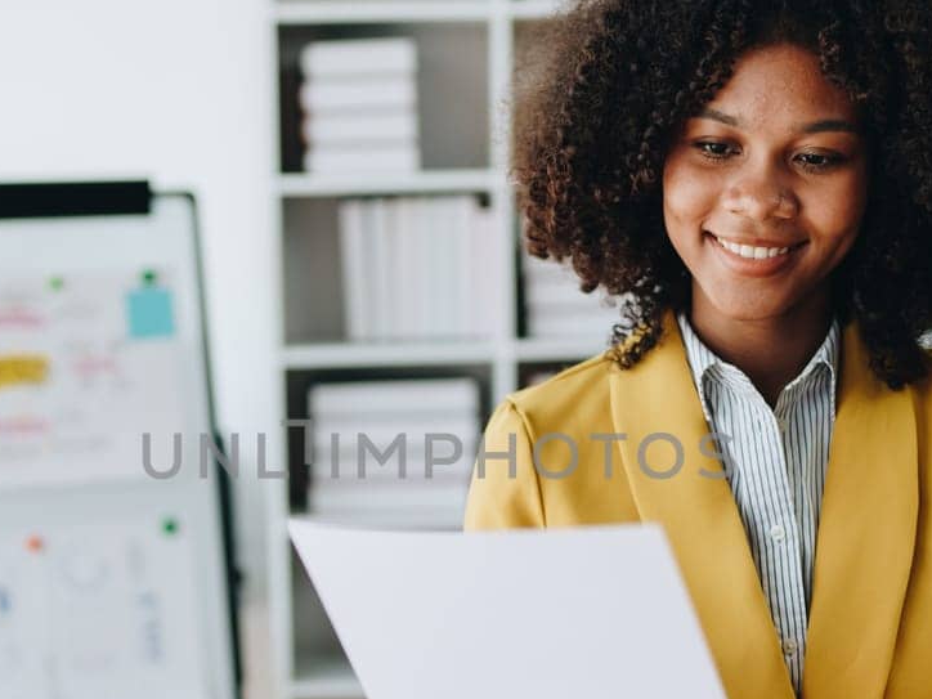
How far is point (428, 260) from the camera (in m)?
3.22
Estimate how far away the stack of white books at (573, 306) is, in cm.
321.1
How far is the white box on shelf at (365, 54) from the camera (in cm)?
311.7
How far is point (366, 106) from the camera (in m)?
3.14
